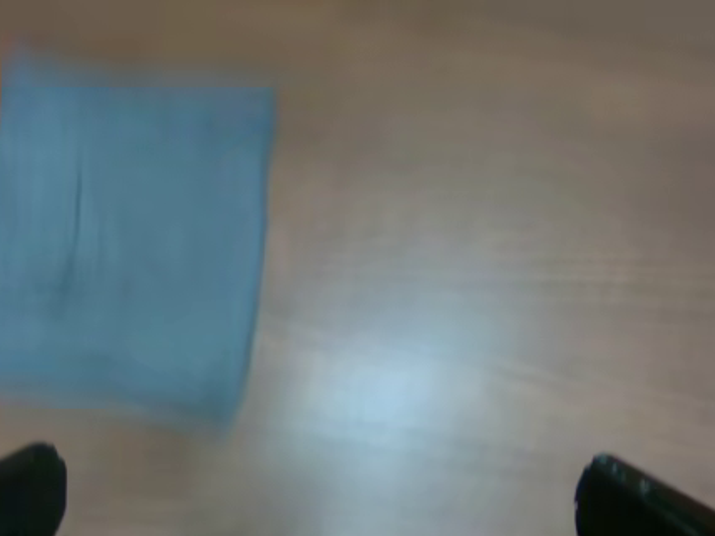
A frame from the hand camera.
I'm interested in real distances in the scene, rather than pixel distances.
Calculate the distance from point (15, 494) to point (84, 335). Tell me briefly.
Looks like 396 millimeters.
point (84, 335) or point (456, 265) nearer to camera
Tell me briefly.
Closer: point (84, 335)
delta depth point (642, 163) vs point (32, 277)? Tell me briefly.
About 151 millimeters further away.
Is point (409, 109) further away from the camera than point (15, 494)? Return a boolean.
True
